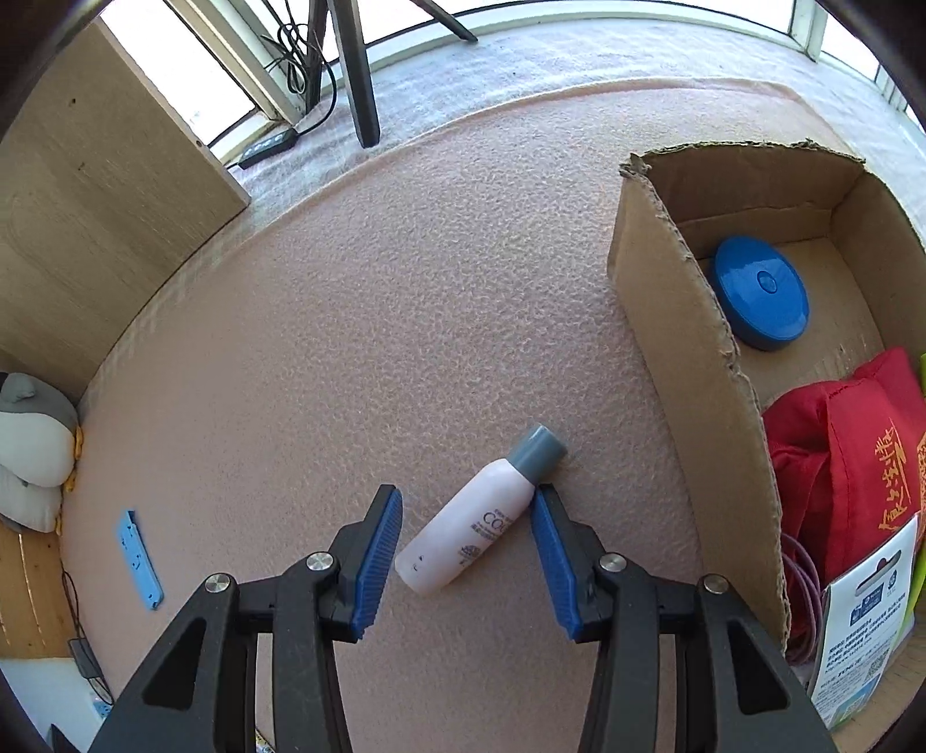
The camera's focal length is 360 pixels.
Tell me how wide the white bottle is.
Answer: ~2.0 cm
What depth does the camera see the cardboard box at?
Answer: ~7.7 cm
